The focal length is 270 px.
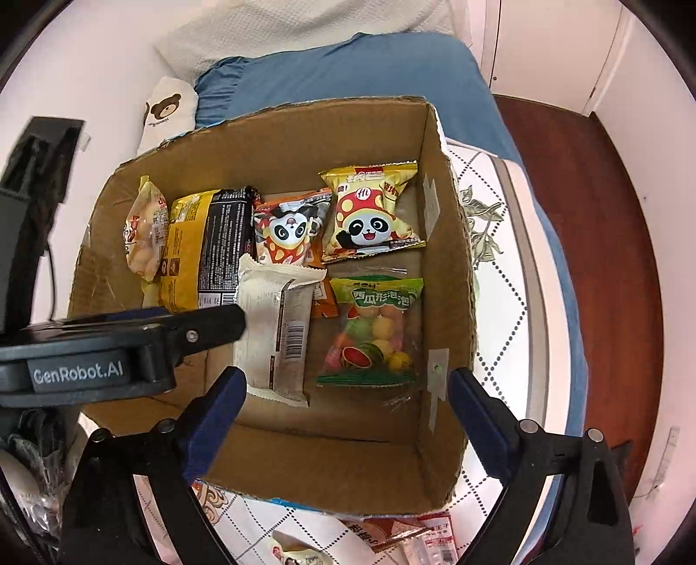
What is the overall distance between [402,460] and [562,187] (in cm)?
143.2

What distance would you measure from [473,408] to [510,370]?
12.5cm

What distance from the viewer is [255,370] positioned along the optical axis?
185mm

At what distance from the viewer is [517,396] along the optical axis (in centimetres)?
16.7

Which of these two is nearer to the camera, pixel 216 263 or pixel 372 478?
pixel 372 478

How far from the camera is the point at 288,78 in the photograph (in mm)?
796

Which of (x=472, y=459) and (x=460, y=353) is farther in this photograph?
(x=472, y=459)

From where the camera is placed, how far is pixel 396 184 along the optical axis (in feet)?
0.63

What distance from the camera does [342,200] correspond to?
192 millimetres

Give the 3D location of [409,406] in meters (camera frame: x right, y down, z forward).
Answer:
(0.048, 0.086, 0.190)

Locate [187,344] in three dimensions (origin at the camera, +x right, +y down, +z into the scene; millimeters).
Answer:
(-61, 19, 88)

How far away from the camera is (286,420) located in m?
0.20

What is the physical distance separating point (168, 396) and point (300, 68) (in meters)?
1.19

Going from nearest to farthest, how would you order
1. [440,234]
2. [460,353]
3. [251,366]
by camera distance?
[460,353]
[440,234]
[251,366]

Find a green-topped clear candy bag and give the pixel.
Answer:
(373, 330)

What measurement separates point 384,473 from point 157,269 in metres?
0.25

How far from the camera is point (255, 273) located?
195 millimetres

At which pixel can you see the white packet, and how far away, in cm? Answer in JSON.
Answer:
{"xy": [274, 330], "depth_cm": 17.9}

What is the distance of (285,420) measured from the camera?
202 mm

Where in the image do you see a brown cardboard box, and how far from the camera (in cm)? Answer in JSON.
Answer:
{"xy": [440, 278], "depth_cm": 15.8}
